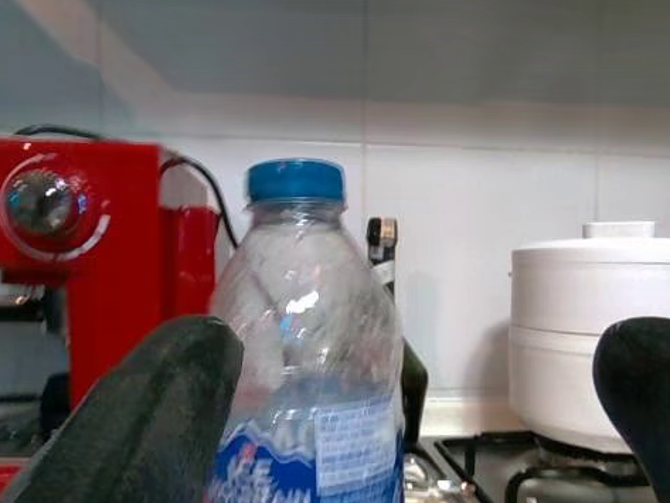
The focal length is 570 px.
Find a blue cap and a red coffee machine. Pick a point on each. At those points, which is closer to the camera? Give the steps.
Blue cap: pixel (288, 177), depth: about 16.9 cm
Red coffee machine: pixel (89, 220), depth: about 40.6 cm
Depths: 16.9 < 40.6
Closer: blue cap
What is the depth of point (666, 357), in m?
0.08
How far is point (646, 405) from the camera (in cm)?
8.6
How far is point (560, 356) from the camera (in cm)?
47.7
